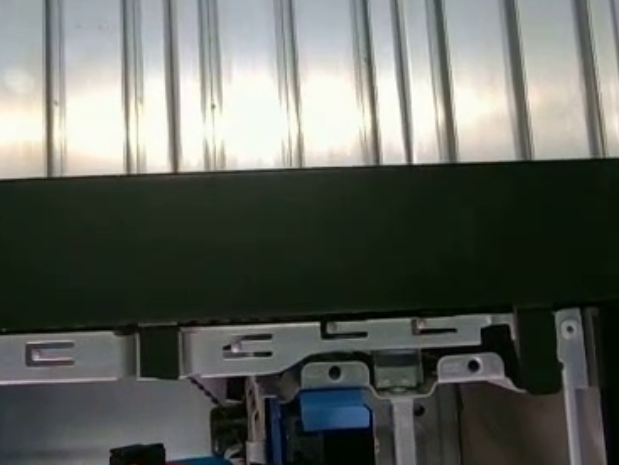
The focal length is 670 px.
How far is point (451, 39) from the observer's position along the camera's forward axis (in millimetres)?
357

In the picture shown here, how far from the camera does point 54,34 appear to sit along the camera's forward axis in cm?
33.2

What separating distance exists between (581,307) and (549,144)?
0.208m

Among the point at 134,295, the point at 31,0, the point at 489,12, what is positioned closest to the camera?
the point at 134,295

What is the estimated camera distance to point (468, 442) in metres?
0.314

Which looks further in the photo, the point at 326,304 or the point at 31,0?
the point at 31,0

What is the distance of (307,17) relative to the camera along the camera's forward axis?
0.349m

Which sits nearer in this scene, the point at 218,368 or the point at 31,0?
the point at 218,368

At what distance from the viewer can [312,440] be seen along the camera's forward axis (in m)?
0.173

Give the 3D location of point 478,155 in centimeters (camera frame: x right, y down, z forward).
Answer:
(8.7, -4.0, 35.3)

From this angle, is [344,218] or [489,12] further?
[489,12]

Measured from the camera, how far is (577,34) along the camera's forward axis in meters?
0.366

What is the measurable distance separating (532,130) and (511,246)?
21.3 centimetres

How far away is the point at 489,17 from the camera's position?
36.1 centimetres

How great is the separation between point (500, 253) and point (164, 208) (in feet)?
0.265

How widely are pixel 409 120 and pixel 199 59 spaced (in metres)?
0.113

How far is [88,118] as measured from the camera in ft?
1.085

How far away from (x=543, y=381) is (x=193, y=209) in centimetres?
9.5

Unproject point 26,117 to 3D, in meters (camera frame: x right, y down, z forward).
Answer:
(-0.144, -0.059, 0.327)

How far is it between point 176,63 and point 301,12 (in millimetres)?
71

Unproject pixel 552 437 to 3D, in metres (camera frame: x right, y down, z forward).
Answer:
(0.067, 0.057, 0.191)

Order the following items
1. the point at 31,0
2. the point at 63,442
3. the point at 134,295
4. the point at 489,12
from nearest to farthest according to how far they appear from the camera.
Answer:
the point at 134,295 → the point at 63,442 → the point at 31,0 → the point at 489,12

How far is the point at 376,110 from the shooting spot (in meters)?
0.349
